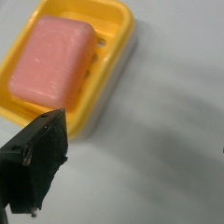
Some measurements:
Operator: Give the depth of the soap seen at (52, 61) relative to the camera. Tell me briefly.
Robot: That's 16.5 centimetres.
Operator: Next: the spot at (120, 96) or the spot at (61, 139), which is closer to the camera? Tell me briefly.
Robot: The spot at (61, 139) is nearer.
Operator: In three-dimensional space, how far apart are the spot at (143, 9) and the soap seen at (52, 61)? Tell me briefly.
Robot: Looks like 11.3 centimetres.
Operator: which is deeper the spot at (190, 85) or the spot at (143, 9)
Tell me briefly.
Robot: That's the spot at (143, 9).
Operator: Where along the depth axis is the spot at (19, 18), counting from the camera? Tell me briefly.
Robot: It's about 24.3 centimetres away.
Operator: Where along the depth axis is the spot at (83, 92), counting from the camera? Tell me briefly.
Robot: 16.8 centimetres or so.
